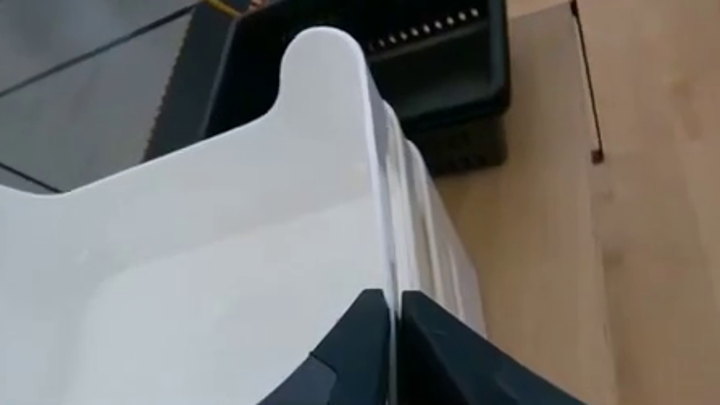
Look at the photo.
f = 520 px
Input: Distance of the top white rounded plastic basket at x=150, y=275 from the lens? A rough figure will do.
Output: 23 cm.
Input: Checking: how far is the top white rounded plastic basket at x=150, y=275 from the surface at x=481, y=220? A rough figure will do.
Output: 15 cm.
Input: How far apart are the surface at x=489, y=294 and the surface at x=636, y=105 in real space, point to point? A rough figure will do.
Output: 26 cm.
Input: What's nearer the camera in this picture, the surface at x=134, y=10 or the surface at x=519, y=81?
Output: The surface at x=519, y=81.
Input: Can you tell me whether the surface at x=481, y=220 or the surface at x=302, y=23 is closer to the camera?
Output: The surface at x=481, y=220.
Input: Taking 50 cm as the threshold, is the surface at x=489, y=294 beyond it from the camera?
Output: No.
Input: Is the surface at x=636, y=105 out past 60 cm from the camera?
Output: No.
